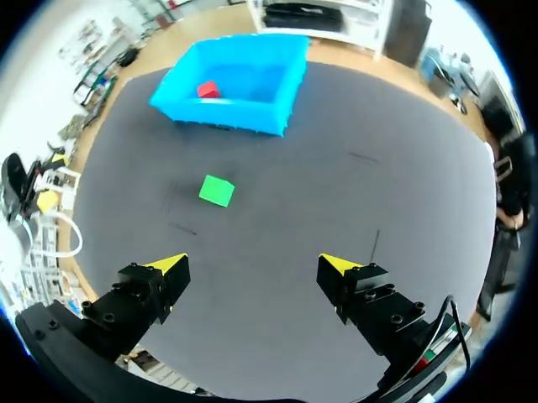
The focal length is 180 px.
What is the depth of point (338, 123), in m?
0.222
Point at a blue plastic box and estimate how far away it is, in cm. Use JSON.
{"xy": [256, 70], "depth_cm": 27.1}
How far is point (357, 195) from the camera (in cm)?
20.0
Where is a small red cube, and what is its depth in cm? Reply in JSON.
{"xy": [208, 90], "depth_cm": 24.9}
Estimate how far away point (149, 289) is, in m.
0.056
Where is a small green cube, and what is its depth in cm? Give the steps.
Location: (217, 191)
Edges: (203, 185), (231, 196)
Size in pixels = sqrt((231 - 203)^2 + (196 - 185)^2) = 30 px
Real size: about 3.9 cm
Distance from the camera = focal length * real size / size in pixels = 180 * 3.9 / 30 = 23.4 cm
